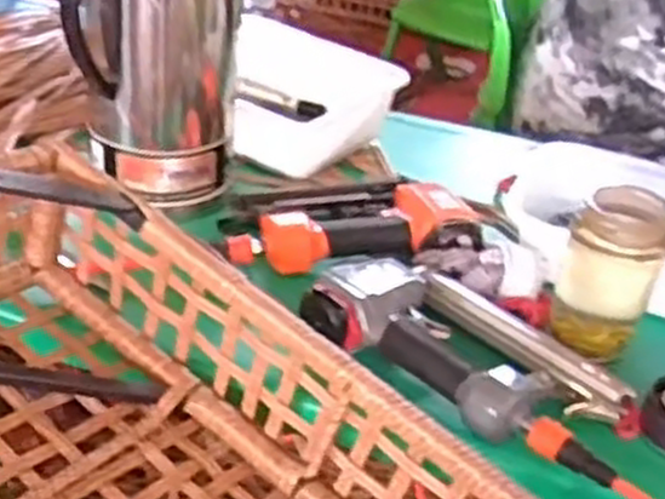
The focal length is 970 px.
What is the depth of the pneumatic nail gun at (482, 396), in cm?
79.3
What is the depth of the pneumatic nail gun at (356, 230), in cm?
96.2
